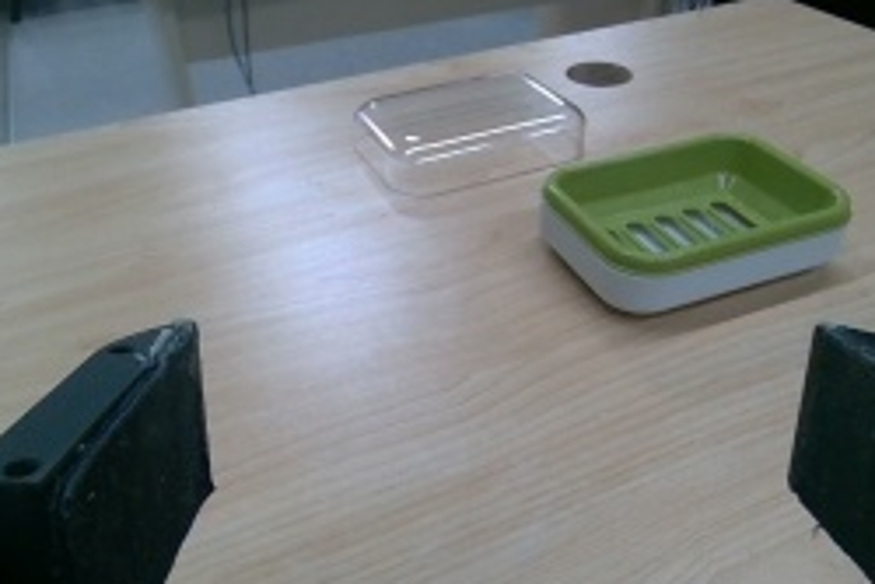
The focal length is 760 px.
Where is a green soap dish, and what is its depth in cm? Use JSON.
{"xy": [698, 218], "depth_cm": 39.1}
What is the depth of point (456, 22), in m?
1.603
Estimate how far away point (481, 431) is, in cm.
29.9
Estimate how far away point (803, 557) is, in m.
0.250
